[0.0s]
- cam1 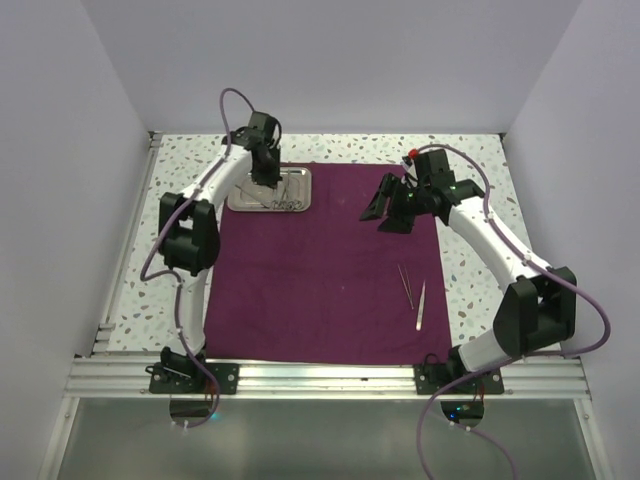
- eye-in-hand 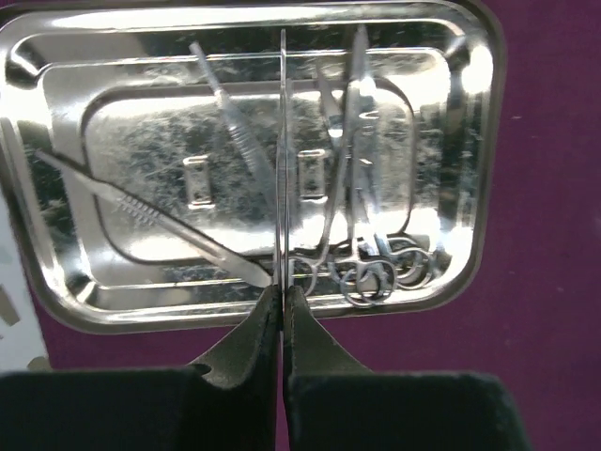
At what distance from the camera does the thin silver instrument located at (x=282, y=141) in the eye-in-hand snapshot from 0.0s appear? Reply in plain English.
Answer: Somewhere near 18.7 centimeters.
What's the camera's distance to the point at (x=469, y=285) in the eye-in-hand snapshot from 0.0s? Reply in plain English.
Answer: Approximately 22.5 centimeters.
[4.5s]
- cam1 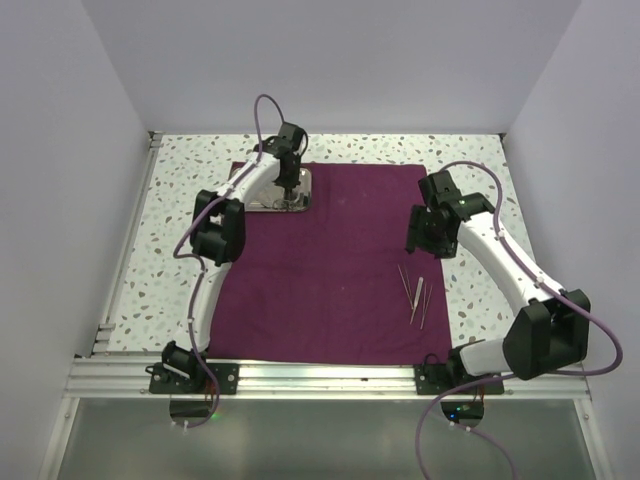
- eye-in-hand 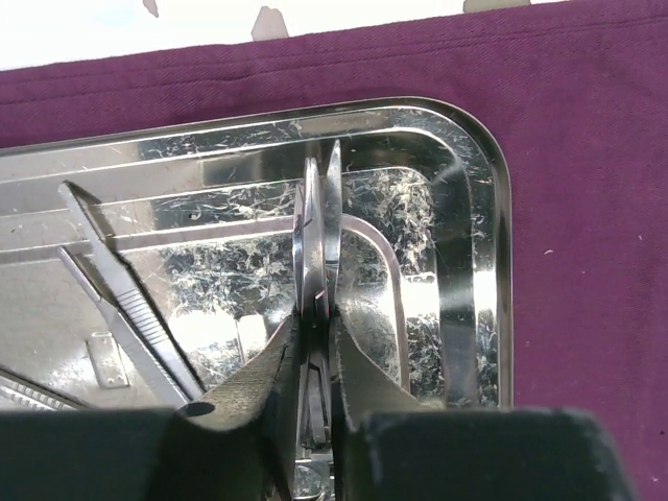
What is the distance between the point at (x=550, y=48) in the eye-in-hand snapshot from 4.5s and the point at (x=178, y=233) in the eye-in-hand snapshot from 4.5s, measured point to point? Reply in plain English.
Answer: About 13.7 centimeters, straight-line.
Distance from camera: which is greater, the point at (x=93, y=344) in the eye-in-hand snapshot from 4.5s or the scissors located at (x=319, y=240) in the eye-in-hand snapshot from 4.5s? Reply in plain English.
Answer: the point at (x=93, y=344) in the eye-in-hand snapshot from 4.5s
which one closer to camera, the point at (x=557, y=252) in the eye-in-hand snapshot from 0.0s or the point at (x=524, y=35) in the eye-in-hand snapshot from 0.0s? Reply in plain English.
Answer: Looks like the point at (x=524, y=35) in the eye-in-hand snapshot from 0.0s.
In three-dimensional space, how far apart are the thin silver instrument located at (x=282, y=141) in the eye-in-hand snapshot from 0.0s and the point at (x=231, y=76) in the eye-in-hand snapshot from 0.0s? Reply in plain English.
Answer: Approximately 3.9 centimeters.
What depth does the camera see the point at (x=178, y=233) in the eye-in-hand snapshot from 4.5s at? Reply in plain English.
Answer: Estimated at 14.3 centimeters.
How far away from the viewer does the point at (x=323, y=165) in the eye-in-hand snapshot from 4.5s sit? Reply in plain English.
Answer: The point at (x=323, y=165) in the eye-in-hand snapshot from 4.5s sits about 13.5 centimeters away.
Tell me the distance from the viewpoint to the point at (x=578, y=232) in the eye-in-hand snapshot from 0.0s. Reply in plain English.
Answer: Its depth is about 21.8 centimeters.
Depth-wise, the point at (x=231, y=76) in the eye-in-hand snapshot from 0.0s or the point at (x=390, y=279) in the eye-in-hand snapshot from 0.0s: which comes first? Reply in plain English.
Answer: The point at (x=231, y=76) in the eye-in-hand snapshot from 0.0s is closer.
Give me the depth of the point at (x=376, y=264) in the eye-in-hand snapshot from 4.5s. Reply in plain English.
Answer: Its depth is about 14.5 centimeters.
